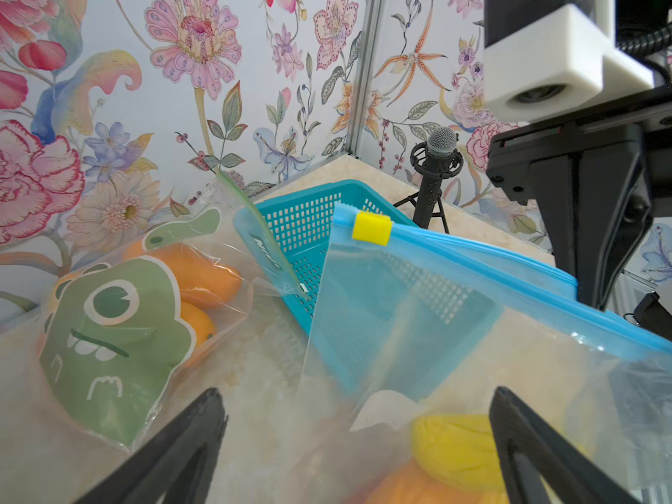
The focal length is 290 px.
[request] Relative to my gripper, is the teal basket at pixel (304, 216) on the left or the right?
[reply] I'd say left.
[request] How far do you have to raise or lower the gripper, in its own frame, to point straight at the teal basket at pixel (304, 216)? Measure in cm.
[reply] Shift 10.5 centimetres down.
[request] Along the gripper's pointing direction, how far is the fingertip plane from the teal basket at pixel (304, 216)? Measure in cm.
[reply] Close to 42.0 centimetres.
